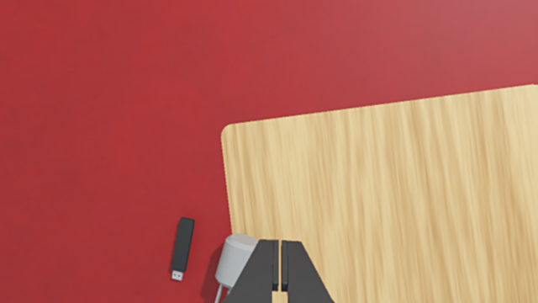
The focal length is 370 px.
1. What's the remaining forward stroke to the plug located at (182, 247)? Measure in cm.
9.6 cm ahead.
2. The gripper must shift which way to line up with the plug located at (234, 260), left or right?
The plug located at (234, 260)? left.
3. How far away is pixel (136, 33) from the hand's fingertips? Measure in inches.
Close to 9.0 in.
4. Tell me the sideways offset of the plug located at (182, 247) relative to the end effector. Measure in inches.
2.9 in to the left or so.
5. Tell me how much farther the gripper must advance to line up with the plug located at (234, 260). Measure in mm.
Roughly 69 mm ahead of the tips.
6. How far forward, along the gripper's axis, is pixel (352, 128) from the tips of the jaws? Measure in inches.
Looks like 5.3 in.
